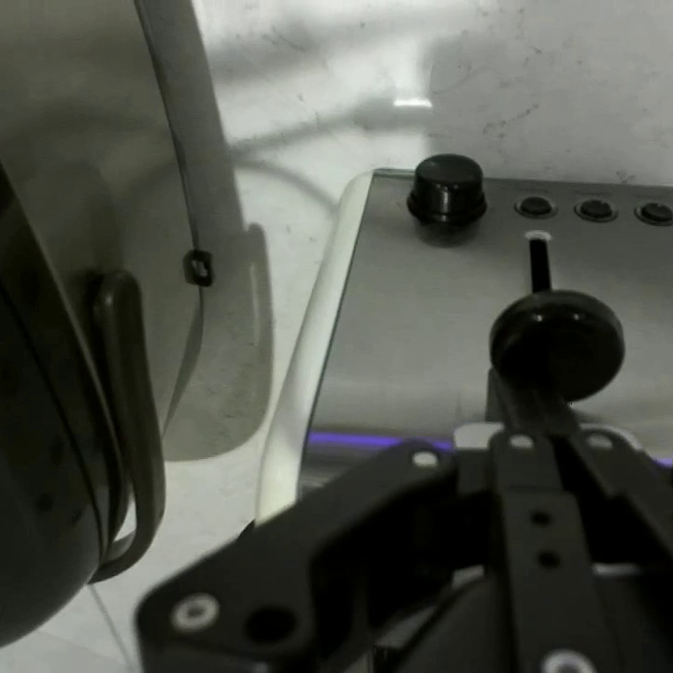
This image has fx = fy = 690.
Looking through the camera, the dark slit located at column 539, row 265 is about 23 cm away.
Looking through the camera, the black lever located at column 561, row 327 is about 16 cm away.
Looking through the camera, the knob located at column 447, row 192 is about 24 cm away.
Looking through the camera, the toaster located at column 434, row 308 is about 22 cm away.
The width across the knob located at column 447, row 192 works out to 3 cm.
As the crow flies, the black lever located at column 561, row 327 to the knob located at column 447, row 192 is 10 cm.
